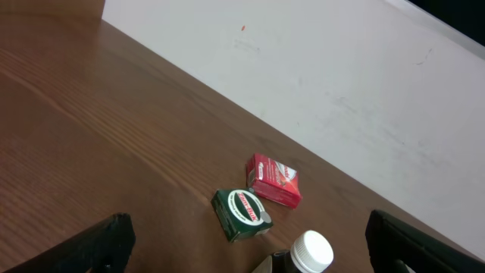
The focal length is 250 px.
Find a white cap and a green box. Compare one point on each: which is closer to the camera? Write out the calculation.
White cap: at (312, 252), depth ≈ 19.2 cm
Green box: at (245, 219), depth ≈ 30.1 cm
Compare the depths: 19.2 < 30.1
Answer: white cap
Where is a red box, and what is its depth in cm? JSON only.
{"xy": [271, 177], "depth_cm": 38.4}
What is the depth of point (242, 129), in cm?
54.8
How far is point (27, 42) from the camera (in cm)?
41.7
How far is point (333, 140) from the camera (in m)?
0.61
